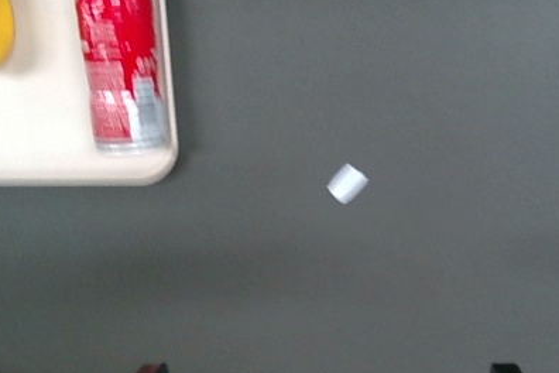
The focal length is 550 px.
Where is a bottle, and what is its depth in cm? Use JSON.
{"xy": [115, 6], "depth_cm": 37.6}
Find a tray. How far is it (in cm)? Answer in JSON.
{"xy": [10, 123], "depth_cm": 43.9}
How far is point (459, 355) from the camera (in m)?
0.504
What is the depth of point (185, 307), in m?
0.484
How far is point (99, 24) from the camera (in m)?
0.375
